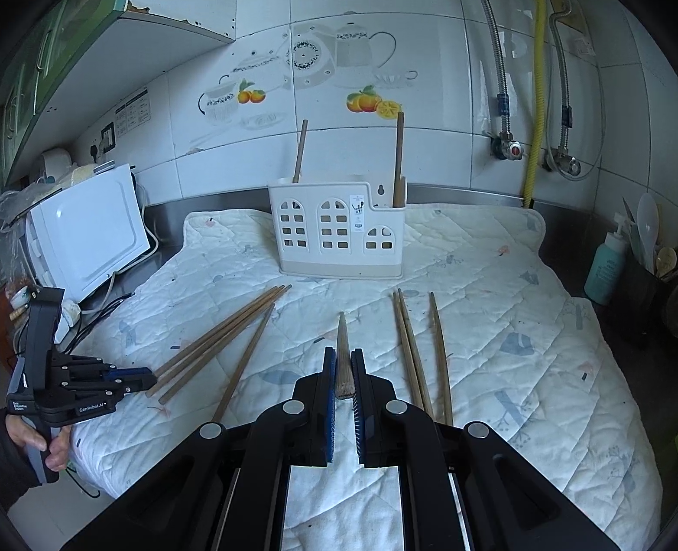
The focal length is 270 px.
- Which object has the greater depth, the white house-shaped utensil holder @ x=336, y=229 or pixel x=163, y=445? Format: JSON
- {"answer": "white house-shaped utensil holder @ x=336, y=229"}
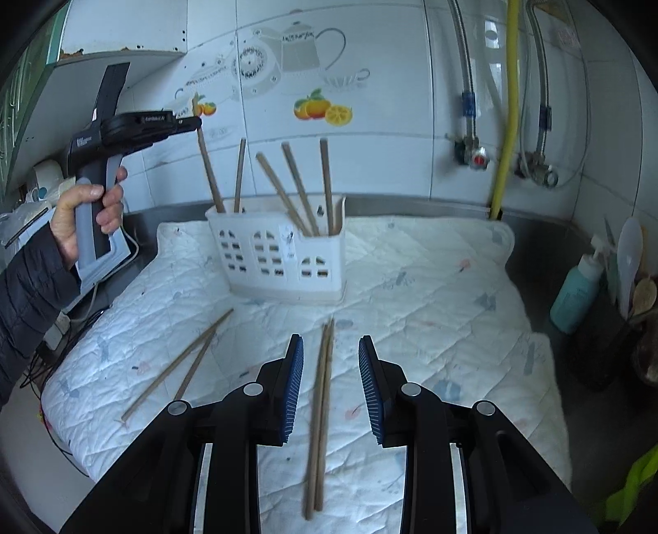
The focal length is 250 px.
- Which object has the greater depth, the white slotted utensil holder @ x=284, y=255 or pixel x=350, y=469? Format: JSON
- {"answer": "white slotted utensil holder @ x=284, y=255"}
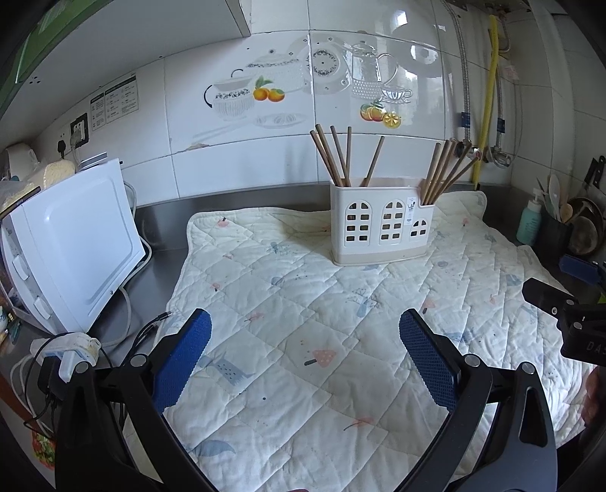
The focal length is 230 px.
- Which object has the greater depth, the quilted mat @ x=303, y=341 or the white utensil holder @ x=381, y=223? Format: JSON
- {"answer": "white utensil holder"}
